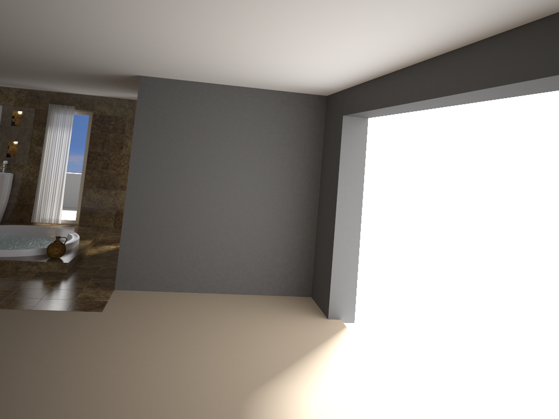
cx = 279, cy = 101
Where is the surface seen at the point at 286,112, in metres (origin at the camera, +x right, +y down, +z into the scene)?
(0.09, 0.15, 5.95)

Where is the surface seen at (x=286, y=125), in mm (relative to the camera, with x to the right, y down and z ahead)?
(86, 311, 5932)

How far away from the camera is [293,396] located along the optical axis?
3.41 m

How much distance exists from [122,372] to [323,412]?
1509 mm

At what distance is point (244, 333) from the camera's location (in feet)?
14.7

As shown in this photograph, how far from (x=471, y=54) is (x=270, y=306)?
3791 millimetres

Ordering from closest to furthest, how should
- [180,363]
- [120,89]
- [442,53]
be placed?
1. [442,53]
2. [180,363]
3. [120,89]

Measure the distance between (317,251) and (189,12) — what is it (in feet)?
12.8

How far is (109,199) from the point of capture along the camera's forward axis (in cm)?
909

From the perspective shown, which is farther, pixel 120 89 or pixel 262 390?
pixel 120 89

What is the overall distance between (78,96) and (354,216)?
6.30 metres

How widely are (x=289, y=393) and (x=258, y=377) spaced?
308 millimetres

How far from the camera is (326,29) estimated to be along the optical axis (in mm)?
2864

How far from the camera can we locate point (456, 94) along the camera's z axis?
3013mm

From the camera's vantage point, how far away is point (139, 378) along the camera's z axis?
347 cm

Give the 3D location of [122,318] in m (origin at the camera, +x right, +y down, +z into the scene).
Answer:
(-1.53, 2.11, 4.59)

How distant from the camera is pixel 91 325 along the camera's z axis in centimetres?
434

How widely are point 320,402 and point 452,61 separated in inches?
101

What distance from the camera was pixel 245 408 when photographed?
3.19 metres

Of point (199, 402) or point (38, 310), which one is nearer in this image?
point (199, 402)

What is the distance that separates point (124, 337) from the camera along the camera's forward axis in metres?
4.14

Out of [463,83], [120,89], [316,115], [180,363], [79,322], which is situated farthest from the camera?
[120,89]

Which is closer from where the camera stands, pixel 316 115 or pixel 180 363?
pixel 180 363
